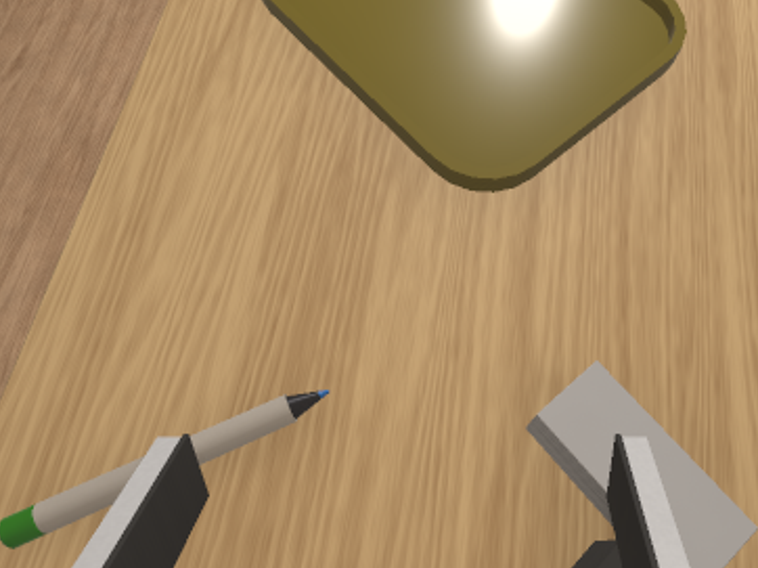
**Where does the marker sit laterally compared with the fingertips? I need it in cm. Count right as positive.**
-13.6

**How far do you have to raise or lower the gripper, in its own frame, to point straight at the marker? I need it in cm. Positive means up.**
-11.2

**Determine whether the gripper is lined up with the block at (587, 460) to a tolerance of 4.7cm.**
No

**What distance along the pointing axis separates the jaws from the tray at (470, 15)? I need it in cm.**
32.9

**Say how far the tool tip is from the surface at (413, 235). I need it in cm.**
21.8

**how far up or down should you move the gripper, in its own frame, to line up on the tray at (470, 15)? I need it in cm. Count up as positive.**
3.9

**lateral offset of the tray at (470, 15) from the gripper fingers? I need it in cm. Use signs: + is right.**
0.6

